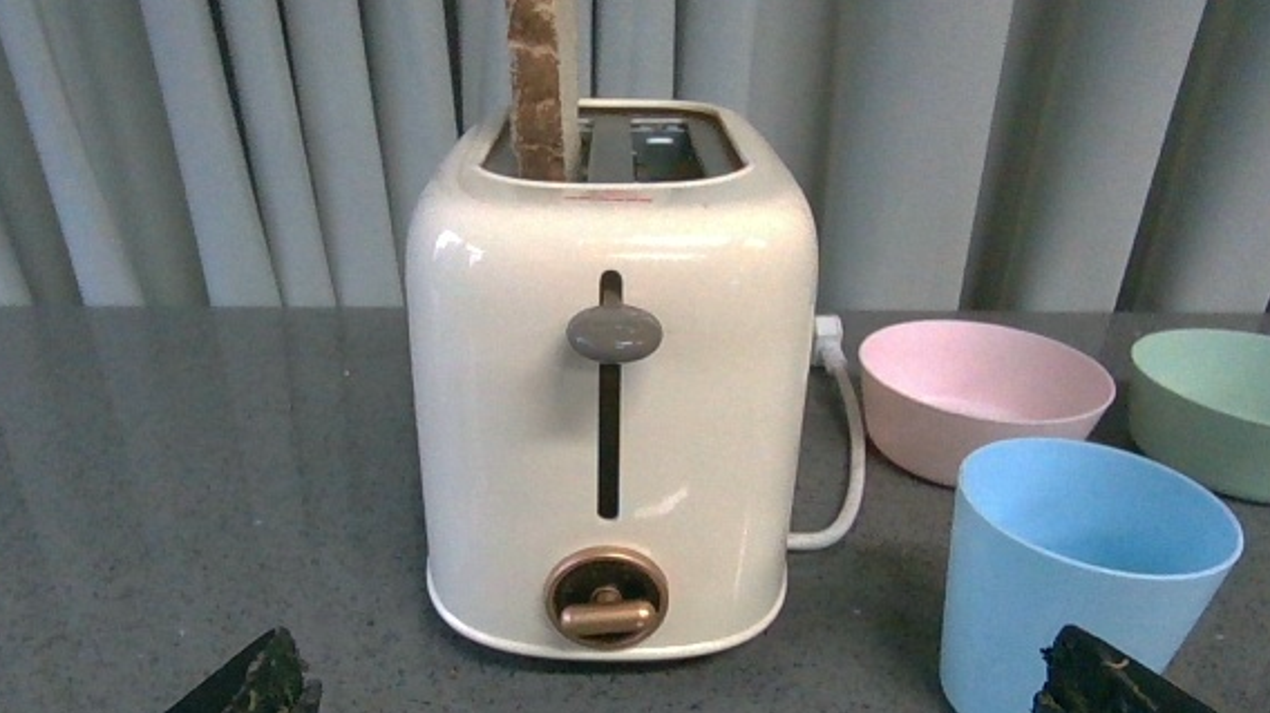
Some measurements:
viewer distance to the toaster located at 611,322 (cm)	22
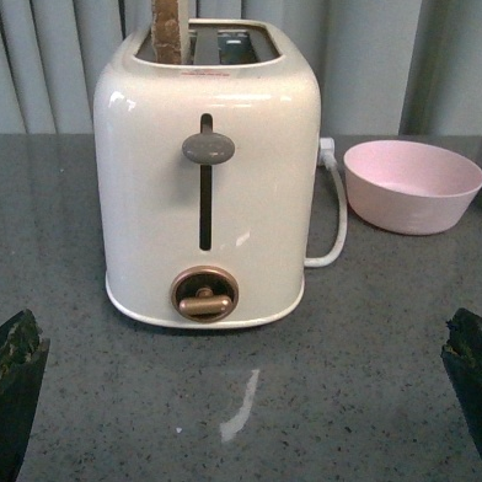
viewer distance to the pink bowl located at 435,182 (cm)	47
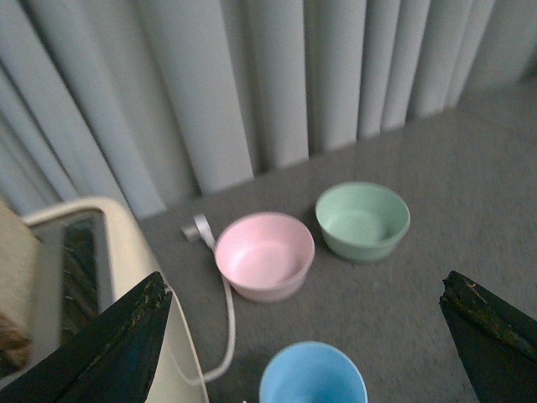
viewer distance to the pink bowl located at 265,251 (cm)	45
